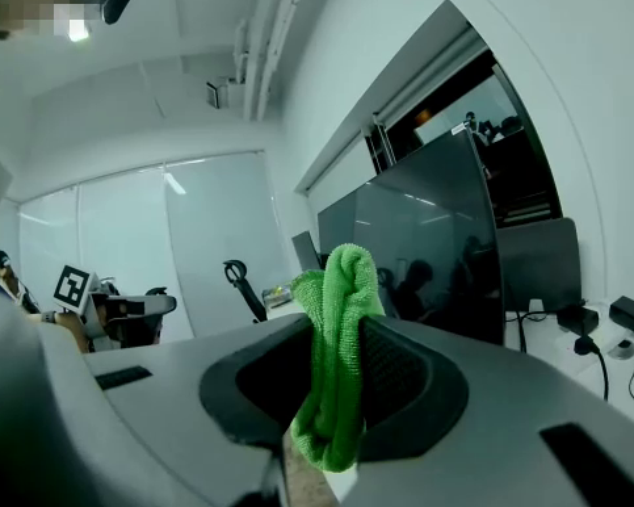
So how far away from us is the spot at pixel column 229, row 256 in this picture? No need to be exact.
About 7 feet.
When you look at this photo, can you tell me which of the two, the cloth at pixel column 341, row 279 or the spot at pixel column 319, row 53, is positioned farther away from the camera that took it?
The spot at pixel column 319, row 53.
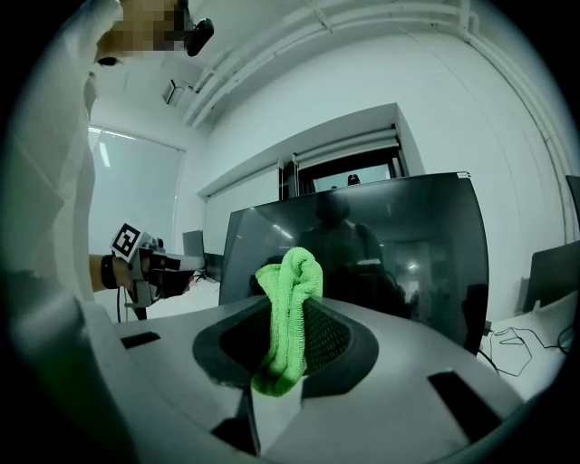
So how far away from us is the spot at pixel column 219, row 212 in this picture? No need to be exact.
About 5 feet.
When you look at this photo, can you tell me which of the two, the cloth at pixel column 287, row 312 or the spot at pixel column 195, row 127, is positioned farther away from the camera that took it?
The spot at pixel column 195, row 127.
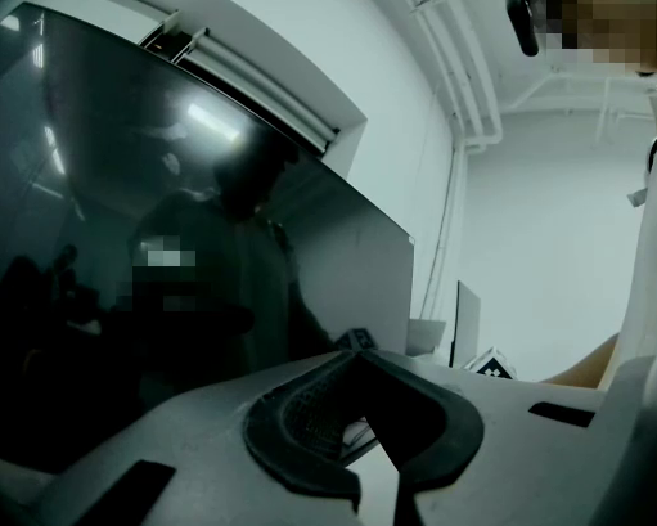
So how far away from us is the spot at pixel column 401, row 196 in this picture? No need to be exact.
About 3 feet.
When you look at this photo, can you tell me which of the two, the spot at pixel column 268, row 198 or the spot at pixel column 471, row 341, is positioned farther away from the camera that took it?
The spot at pixel column 471, row 341.
